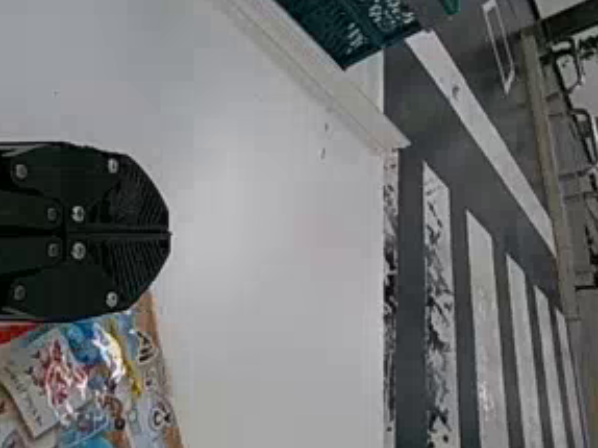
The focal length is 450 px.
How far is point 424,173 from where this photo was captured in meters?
2.787

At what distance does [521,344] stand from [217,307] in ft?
13.091

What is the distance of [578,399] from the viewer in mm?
5147

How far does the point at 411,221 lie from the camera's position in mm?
2493

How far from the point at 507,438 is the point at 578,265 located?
156.75 inches

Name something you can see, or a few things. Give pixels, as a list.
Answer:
- bag (84,399)

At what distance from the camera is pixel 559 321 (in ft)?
16.961

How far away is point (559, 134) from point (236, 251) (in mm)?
8001

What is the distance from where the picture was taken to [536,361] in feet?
13.180

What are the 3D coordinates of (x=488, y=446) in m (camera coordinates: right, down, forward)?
(1.165, 1.371, 2.719)

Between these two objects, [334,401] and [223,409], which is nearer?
[223,409]

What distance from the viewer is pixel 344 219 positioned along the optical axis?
0.529 metres

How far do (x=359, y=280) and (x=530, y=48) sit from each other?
825.6 centimetres

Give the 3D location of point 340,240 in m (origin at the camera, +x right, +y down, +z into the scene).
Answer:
(0.047, 0.019, 0.512)

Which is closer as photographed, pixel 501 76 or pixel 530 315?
pixel 530 315

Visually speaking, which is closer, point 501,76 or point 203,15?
point 203,15

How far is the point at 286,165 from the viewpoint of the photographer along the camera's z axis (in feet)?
1.518

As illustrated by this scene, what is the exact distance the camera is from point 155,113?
349mm
